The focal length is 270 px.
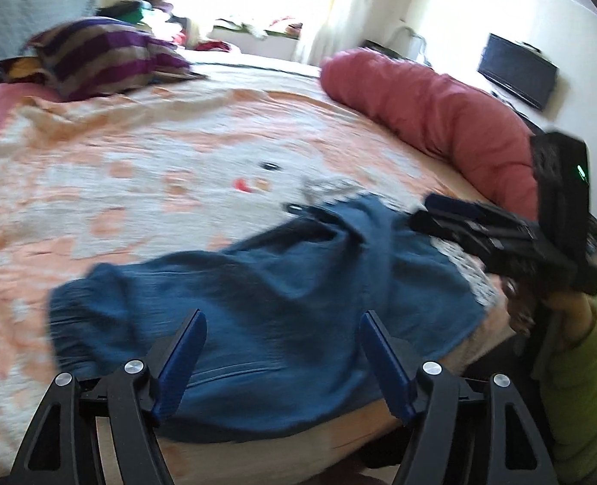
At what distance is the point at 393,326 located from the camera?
0.797ft

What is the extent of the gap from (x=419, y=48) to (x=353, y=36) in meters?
0.83

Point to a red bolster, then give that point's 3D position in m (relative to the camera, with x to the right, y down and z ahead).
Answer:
(427, 106), at (0.407, -0.421, 0.676)

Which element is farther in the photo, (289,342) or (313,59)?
(313,59)

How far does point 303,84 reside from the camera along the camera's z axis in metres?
1.03

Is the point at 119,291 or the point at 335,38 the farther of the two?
the point at 335,38

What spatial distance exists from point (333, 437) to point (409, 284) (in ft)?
0.62

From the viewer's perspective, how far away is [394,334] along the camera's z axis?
238 millimetres

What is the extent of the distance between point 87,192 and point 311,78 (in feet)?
4.16

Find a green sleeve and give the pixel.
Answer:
(578,395)

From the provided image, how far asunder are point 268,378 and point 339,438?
91mm

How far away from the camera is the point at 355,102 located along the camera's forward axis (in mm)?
861

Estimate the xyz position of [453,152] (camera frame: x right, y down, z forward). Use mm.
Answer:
(517, -298, 734)

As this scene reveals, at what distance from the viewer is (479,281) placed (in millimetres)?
335

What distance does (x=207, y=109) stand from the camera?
542 mm

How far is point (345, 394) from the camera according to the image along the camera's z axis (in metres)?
0.18

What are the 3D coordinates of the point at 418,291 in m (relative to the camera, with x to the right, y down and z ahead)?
(0.143, 0.058, 0.287)

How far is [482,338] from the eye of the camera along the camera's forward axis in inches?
11.46

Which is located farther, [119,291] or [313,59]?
[313,59]
